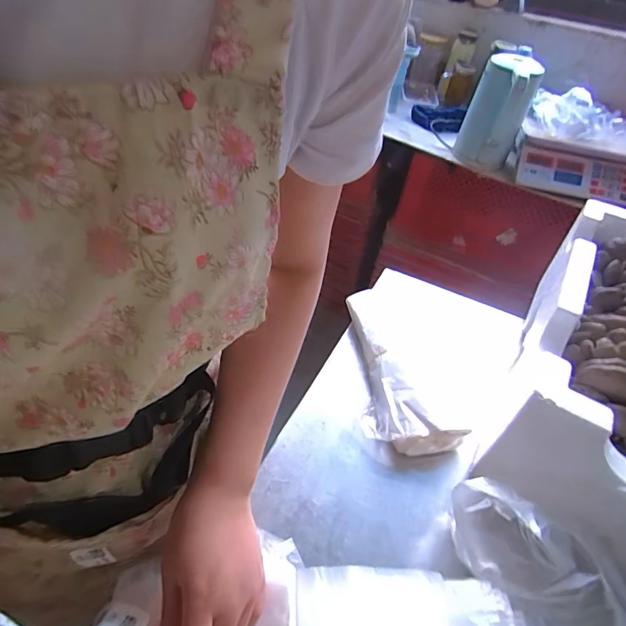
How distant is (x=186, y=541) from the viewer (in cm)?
32.5

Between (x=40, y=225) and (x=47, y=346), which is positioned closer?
(x=40, y=225)

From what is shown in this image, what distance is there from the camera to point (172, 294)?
189 millimetres

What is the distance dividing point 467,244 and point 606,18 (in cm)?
68.2

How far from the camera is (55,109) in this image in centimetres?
14.1

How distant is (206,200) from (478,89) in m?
1.030

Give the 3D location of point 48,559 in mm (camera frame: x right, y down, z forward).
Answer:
(-234, 217, 376)

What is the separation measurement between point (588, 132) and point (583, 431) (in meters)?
0.908

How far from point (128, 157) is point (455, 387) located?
2.292ft

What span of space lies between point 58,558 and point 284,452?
0.742 feet

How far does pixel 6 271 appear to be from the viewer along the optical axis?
15.8cm

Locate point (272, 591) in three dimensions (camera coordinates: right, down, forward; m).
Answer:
(-0.034, 0.234, 0.359)

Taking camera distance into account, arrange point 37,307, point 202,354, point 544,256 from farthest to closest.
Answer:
point 544,256, point 202,354, point 37,307

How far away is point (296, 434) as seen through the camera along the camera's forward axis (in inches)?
19.43

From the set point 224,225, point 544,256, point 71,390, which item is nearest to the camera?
point 224,225

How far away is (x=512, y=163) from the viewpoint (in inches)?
41.39

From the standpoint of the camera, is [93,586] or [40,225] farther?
[93,586]

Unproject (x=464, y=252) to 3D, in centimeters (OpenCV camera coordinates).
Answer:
(42.8, -17.0, 120.8)

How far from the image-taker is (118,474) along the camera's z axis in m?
0.335

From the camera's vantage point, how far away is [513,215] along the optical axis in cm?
111.7

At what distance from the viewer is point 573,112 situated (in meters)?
0.960

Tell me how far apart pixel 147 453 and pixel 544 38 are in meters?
1.392

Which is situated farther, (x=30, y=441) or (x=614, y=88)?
(x=614, y=88)
